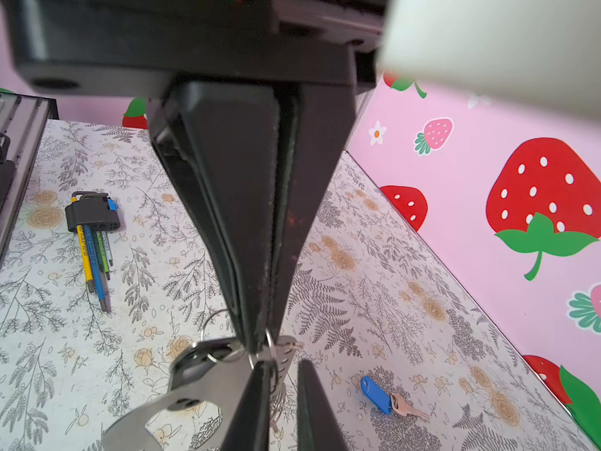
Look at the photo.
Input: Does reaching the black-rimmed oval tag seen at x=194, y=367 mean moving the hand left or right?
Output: Left
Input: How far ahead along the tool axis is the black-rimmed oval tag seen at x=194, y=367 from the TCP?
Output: 0.7 cm
